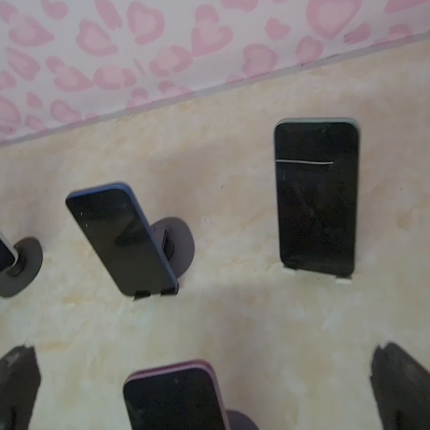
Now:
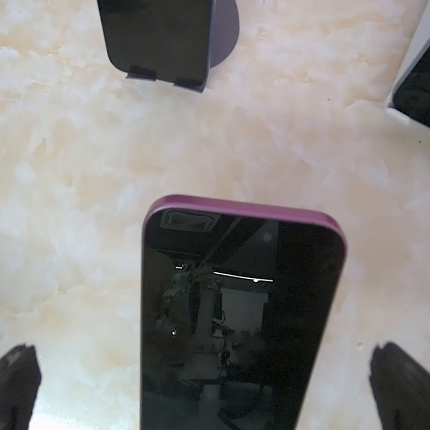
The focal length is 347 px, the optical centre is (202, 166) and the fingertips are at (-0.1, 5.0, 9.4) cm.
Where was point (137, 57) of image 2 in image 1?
[135, 285]
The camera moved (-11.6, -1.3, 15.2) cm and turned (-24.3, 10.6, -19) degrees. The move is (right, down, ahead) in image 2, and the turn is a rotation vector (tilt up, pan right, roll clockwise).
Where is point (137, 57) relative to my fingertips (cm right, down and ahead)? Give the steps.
In image 1: (135, 285)
Lens distortion: small
Without the rotation = (135, 285) rotated by (24.3, -10.6, 19) degrees = (57, 98)
Disparity in x = 57 - 137 = -80 px
Pixels from centre = 57 - 202 = -145 px
Depth = (focal length * move right - pixels from centre * move ahead) / disparity = (347 * (-11.6) - (-145) * 15.2) / (-80) = (-4025.2 - (-2204)) / (-80) = -1821.2 / (-80) = 22.8 cm
Right of the camera ≈ -4.3 cm
Down from the camera ≈ -6.8 cm
Offset = (right, down, depth) - fingertips = (-4.3, -6.8, 22.8) - (-0.1, 5.0, 9.4) = (-4.2, -11.8, 13.4) cm
Between the fingers? no
